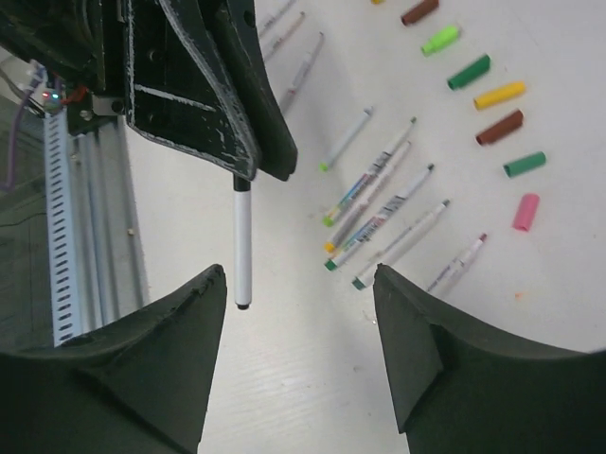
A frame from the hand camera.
The surface at (x=19, y=205) lies at a distance from the surface at (x=246, y=395) of about 40 cm.
From the lens, the surface at (x=320, y=288) is about 34 cm away.
The real-world distance between the surface at (x=228, y=393) and the surface at (x=114, y=245) is approximately 21 cm.
Measured from the camera, the surface at (x=246, y=395) is 33 cm away.
The surface at (x=432, y=62) appears at a camera distance of 37 cm.
Of the pair the surface at (x=19, y=205) and the surface at (x=228, y=393), the one farther out is the surface at (x=19, y=205).
